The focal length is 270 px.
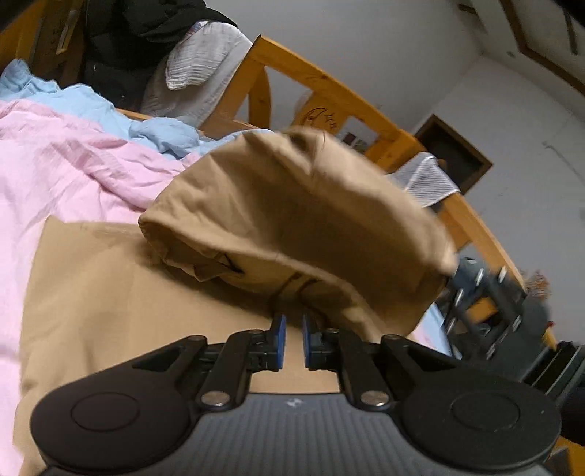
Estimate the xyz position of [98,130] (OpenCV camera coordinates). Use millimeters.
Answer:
(-300, -187, 298)

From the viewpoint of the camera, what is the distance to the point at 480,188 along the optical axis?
2181mm

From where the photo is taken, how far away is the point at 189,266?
0.249 m

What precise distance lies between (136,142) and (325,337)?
397 millimetres

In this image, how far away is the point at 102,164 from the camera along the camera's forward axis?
26.0 centimetres

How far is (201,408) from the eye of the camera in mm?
56

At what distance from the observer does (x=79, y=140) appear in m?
0.233

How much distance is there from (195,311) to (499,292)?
0.309m

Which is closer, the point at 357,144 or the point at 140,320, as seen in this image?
the point at 140,320

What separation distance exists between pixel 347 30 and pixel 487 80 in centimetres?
176.4

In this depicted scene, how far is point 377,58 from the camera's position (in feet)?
6.608

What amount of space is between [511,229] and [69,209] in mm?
2766

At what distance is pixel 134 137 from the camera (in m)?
0.349

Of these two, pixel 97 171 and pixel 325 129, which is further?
pixel 325 129

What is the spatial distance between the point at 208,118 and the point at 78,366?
0.567m

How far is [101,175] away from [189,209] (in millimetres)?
168

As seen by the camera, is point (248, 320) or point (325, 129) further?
point (325, 129)

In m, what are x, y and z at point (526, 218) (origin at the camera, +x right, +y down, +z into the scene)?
(2.059, -0.323, 1.782)

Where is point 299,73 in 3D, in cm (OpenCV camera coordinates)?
(0.6, -40.7, 51.3)

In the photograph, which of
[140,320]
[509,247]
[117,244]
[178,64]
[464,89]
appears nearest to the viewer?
[140,320]

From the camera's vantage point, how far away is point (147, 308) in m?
0.221

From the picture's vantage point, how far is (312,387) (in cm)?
27.4

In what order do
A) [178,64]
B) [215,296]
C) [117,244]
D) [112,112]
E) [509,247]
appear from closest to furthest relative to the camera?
[117,244]
[215,296]
[112,112]
[178,64]
[509,247]
